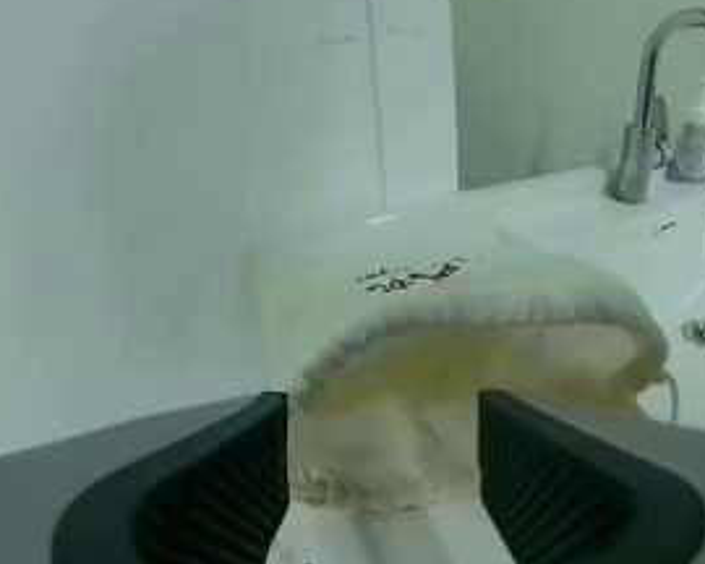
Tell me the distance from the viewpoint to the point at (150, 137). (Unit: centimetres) 35.9 cm
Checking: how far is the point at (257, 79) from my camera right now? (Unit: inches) 14.0 in
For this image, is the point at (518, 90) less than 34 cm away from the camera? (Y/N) N
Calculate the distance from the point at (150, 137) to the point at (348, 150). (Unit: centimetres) 20.7 cm
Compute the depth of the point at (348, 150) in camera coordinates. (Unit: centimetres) 40.7 cm
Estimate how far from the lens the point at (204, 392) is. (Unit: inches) 20.2 in
